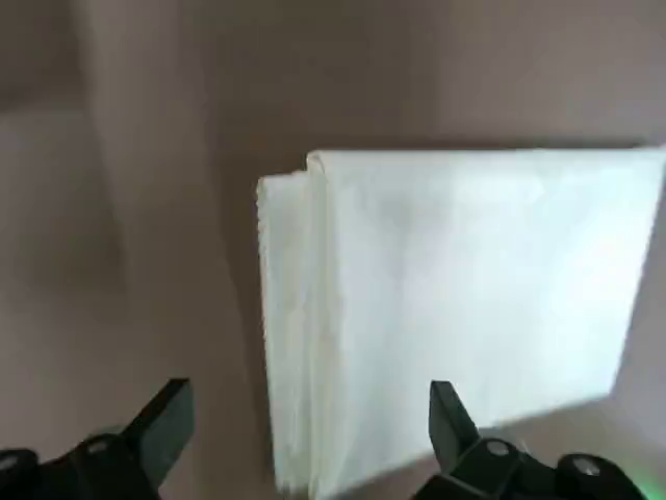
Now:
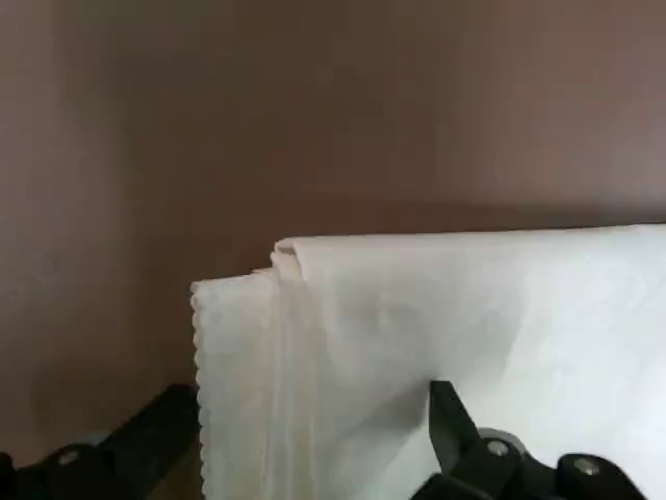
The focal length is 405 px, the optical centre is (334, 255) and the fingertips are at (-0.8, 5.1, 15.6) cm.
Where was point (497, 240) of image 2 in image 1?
[446, 156]
